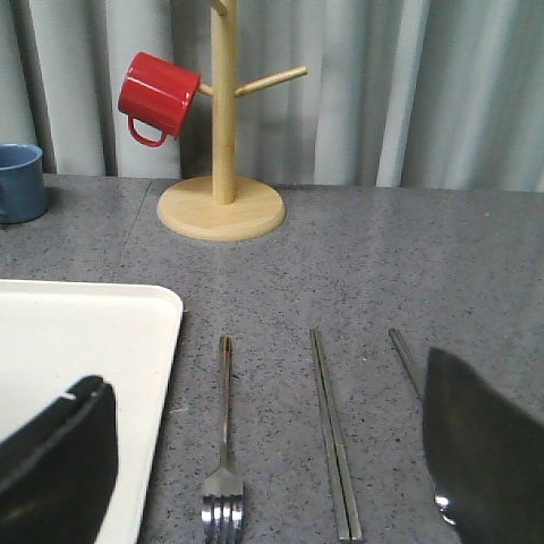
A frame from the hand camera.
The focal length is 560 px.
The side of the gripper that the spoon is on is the right.
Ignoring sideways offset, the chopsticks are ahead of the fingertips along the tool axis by 21.9 cm.
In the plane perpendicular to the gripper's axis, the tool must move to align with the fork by 3.1 cm to the left and 17.4 cm down.
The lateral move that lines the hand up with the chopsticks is 4.3 cm to the right.
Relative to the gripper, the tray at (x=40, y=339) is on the left.
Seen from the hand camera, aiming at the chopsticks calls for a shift down.
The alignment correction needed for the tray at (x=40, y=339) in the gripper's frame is 18.5 cm to the left and 14.8 cm down.
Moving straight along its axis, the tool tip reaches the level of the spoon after 30.0 cm.
